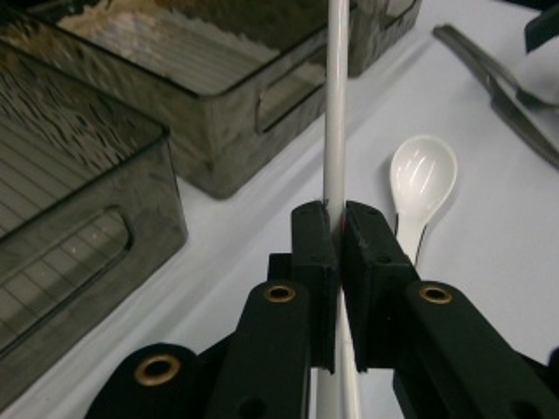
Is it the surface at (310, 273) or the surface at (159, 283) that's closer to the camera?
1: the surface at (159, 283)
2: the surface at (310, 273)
2

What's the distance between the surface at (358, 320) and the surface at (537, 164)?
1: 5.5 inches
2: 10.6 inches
2

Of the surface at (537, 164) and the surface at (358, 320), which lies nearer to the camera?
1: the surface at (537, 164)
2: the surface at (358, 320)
2

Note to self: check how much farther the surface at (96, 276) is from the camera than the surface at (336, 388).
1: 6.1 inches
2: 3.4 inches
2

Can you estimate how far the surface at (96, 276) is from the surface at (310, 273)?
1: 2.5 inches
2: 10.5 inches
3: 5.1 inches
3

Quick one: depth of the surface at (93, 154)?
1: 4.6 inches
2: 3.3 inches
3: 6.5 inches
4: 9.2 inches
4

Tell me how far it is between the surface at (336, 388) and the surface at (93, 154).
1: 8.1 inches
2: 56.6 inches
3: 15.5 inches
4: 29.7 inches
1

